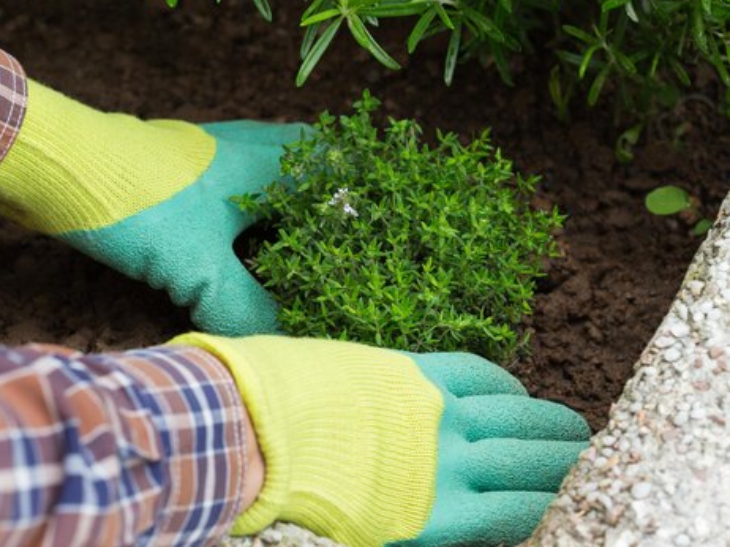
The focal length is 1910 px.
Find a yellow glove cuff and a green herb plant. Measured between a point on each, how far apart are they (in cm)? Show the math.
Yellow glove cuff: at (92, 165), depth: about 97.3 cm
Green herb plant: at (402, 237), depth: about 92.8 cm
Difference across the image: about 15.8 cm
Depth difference = 97.3 - 92.8 = 4.5 cm
Distance = sqrt(difference across the image^2 + depth difference^2) = sqrt(15.8^2 + 4.5^2) = 16.4 cm
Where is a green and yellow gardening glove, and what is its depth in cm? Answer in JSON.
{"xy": [147, 198], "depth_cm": 97.7}
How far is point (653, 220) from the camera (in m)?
1.05
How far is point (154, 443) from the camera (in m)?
0.77
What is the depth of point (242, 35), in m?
1.18
